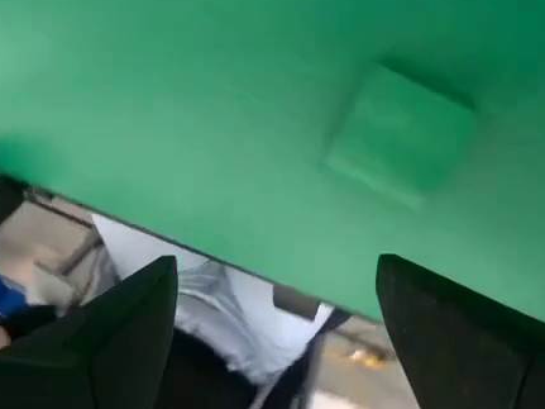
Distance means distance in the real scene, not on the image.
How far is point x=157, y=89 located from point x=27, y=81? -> About 7.5 cm.
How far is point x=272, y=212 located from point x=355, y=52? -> About 7.6 cm.
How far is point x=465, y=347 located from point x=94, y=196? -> About 19.9 cm.
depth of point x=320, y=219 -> About 16.0 cm.
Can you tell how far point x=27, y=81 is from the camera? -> About 17.4 cm.
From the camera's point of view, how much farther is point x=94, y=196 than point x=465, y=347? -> About 14.6 cm.
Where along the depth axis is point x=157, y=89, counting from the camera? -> About 14.6 cm.
